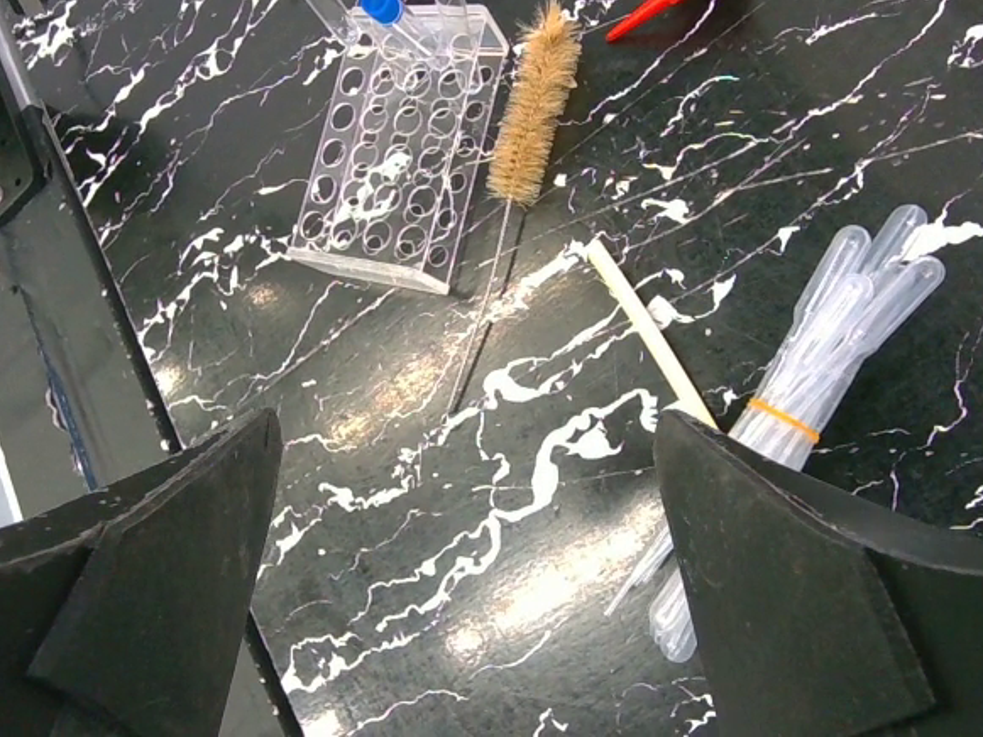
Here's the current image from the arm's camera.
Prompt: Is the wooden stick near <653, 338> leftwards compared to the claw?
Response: no

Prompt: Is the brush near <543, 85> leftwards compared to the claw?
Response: no

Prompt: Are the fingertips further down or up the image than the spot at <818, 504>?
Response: In the image, the fingertips appear further up.

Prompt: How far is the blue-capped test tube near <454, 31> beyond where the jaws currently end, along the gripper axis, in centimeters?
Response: Approximately 23.2 centimeters.

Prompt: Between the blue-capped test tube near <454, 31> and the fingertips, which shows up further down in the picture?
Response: In the picture, the fingertips appear further down.

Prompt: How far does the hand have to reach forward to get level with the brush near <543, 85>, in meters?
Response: 0.205 meters or so.

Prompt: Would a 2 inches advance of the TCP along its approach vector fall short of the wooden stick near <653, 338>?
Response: yes

